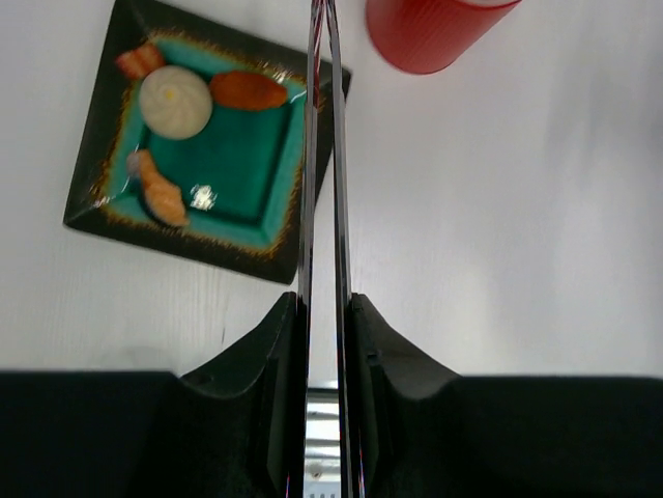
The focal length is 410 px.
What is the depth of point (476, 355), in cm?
43.2
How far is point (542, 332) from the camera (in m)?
0.439
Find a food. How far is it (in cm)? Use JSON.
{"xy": [244, 90], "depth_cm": 35.1}
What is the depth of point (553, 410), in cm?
3.2
